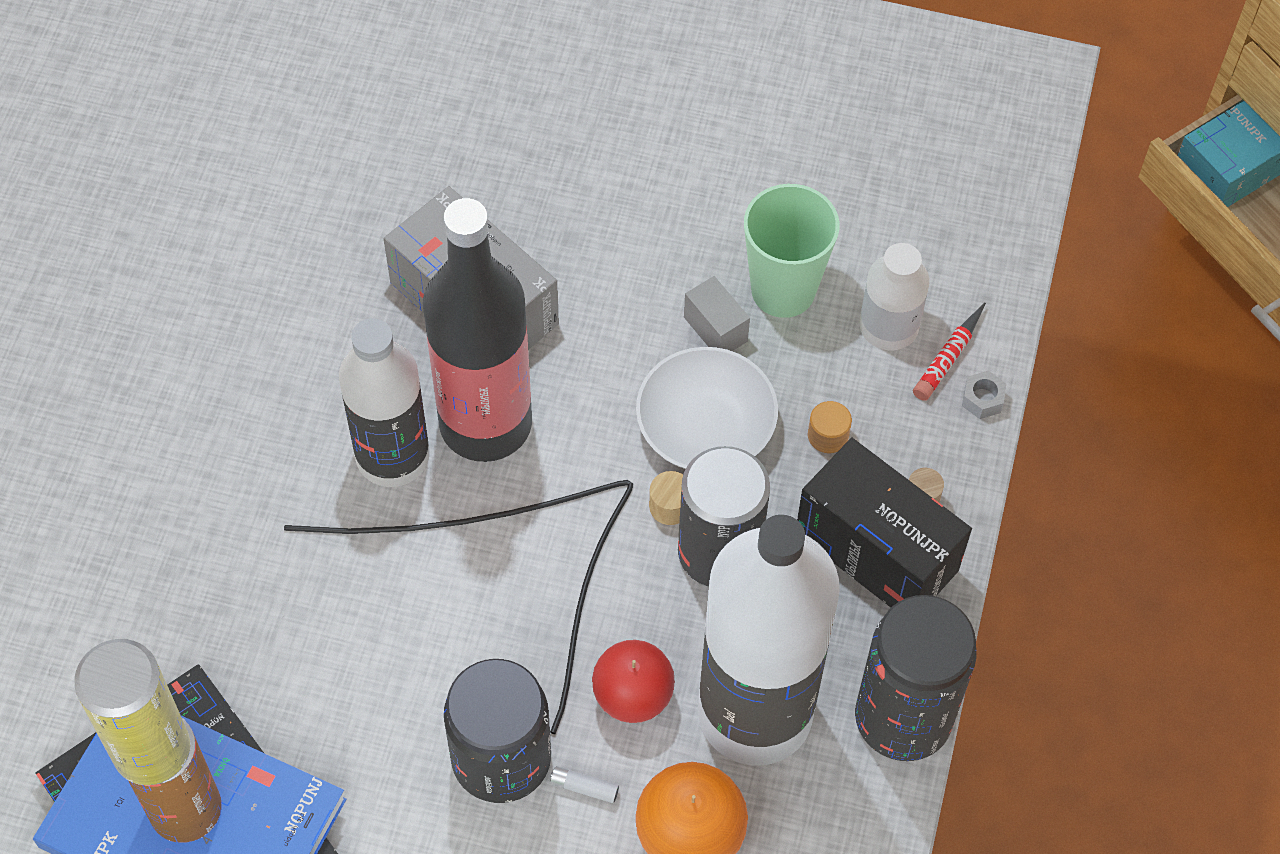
(1) What's the camera's distance to the cup located at 788,237? Tell me briefly.
Solution: About 1.95 metres from the camera.
(2) Please give distance of the cup located at 788,237 from the jar located at 498,730. Tell me briefly.
Solution: Approximately 0.52 metres.
(3) is the bottle located at 894,298 closer than 4 metres to the camera
Yes or no?
Solution: Yes.
(4) Give me the range from the camera to the jar located at 498,730. Tell me briefly.
Solution: Roughly 1.66 metres from the viewpoint.
(5) Which is further off, the marker located at 946,357 or the spot at 462,264? Tell me briefly.
Solution: The marker located at 946,357 is farther.
(6) How much distance separates the camera from the spot at 662,809? Tell me briefly.
Solution: The camera is 1.68 metres from the spot at 662,809.
(7) Compute the norm of the vector from the bottle located at 894,298 to the marker located at 946,357. Tell me briefly.
Solution: Just about 0.08 metres.
(8) Between the spot at 462,264 and the spot at 735,708, how far is it? Tell me briefly.
Solution: Roughly 0.37 metres.
